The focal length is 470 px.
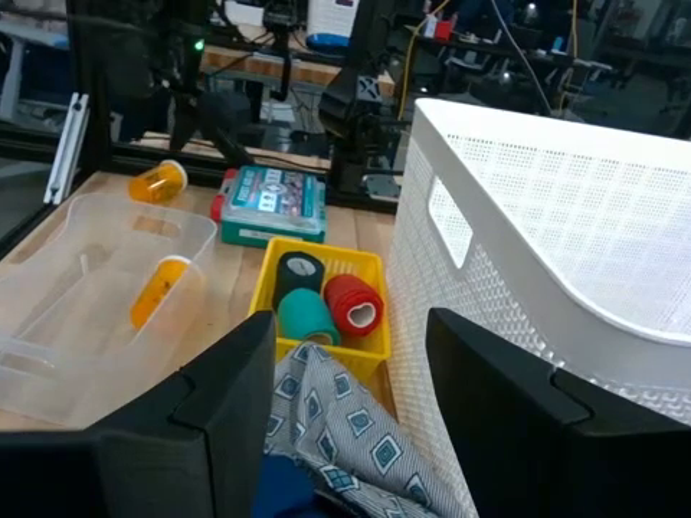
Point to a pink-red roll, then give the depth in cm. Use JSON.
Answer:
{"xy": [356, 304], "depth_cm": 39.1}

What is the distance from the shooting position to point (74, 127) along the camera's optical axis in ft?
1.897

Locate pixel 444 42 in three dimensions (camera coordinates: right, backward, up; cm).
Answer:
(71.4, -346.3, 158.1)

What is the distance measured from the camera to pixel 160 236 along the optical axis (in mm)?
508

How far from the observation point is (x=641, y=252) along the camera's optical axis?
0.482 metres

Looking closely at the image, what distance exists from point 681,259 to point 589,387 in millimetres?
516

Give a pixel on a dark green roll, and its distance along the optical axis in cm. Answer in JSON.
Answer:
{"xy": [297, 269], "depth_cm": 44.0}

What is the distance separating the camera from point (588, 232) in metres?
0.471

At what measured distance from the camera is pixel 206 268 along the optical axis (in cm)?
49.2

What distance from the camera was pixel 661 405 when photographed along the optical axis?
176 millimetres

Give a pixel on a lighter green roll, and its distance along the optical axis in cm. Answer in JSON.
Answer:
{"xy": [308, 317], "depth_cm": 39.6}

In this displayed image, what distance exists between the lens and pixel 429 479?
26.2cm

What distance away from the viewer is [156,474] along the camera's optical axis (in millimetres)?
42

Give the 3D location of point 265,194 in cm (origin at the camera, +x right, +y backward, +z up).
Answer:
(-10.1, -58.4, 8.0)

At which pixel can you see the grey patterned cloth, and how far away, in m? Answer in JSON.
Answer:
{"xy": [341, 425], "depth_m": 0.293}

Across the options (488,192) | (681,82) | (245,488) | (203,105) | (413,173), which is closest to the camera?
(245,488)

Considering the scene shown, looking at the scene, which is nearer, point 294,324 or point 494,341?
point 494,341

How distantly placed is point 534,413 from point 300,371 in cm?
27.9

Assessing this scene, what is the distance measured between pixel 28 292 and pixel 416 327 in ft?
1.160

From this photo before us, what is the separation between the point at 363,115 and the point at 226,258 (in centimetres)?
26.6

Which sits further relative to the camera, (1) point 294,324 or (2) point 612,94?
(2) point 612,94
